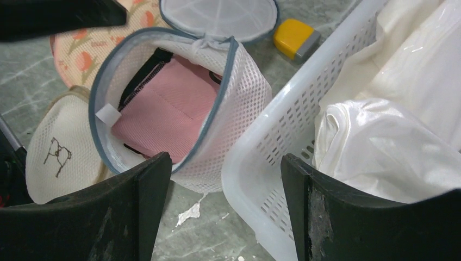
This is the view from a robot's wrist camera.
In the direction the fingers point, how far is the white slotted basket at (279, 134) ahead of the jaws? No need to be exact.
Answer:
6 cm
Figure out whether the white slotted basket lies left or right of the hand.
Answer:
right
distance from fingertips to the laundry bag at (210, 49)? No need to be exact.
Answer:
14 cm
